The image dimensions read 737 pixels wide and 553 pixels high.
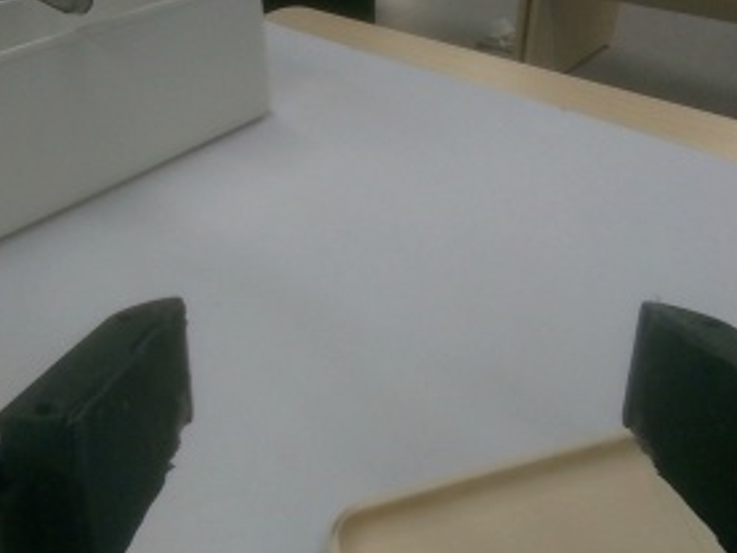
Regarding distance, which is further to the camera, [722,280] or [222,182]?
[222,182]

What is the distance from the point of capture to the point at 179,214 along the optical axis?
0.333m

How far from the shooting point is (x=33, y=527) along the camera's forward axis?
0.206ft

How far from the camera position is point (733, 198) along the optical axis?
1.037ft

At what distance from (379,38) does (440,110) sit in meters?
0.216

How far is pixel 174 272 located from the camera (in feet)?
0.968

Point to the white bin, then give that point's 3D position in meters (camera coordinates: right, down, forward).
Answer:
[33,102], at (-0.174, -0.091, 0.297)

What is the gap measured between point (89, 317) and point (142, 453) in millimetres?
225

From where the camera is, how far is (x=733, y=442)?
75mm

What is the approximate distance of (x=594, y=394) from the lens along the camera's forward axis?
0.743ft

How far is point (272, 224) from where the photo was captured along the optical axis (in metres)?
0.321

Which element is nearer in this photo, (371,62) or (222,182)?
(222,182)

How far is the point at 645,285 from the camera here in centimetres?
27.0

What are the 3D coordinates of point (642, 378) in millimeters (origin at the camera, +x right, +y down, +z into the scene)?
(44, 17, 94)

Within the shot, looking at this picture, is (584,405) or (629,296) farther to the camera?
(629,296)

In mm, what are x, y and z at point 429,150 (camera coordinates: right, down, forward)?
(38, -80, 370)

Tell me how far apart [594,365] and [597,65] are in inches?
81.85

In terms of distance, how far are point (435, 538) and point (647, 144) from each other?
11.14 inches
